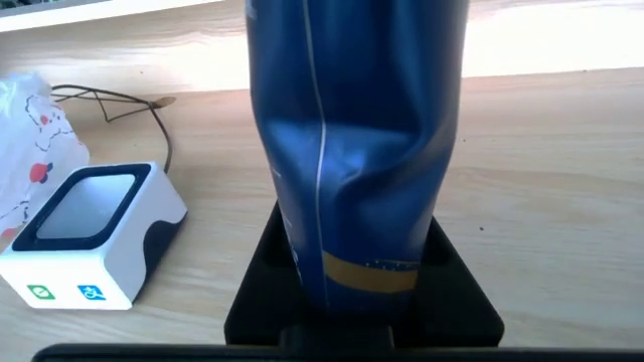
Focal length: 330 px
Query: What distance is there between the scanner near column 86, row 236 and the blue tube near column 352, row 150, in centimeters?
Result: 27.1 cm
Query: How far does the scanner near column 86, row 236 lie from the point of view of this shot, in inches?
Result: 9.6 in
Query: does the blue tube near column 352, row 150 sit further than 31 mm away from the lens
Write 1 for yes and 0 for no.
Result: 1
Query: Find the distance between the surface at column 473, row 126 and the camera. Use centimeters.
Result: 36.9 cm
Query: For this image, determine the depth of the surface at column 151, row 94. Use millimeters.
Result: 626 mm
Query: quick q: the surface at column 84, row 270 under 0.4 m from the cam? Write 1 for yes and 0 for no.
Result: 1
